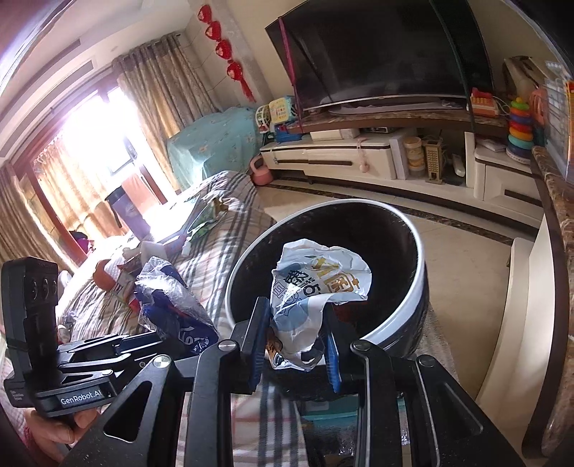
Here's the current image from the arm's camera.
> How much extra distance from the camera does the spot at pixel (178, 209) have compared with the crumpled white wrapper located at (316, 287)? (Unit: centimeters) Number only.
44
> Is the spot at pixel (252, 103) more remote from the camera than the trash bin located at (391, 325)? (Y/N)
Y
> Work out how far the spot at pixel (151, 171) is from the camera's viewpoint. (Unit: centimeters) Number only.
212
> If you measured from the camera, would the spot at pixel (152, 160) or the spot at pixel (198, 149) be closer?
spot at pixel (198, 149)
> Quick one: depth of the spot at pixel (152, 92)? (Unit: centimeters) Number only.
164
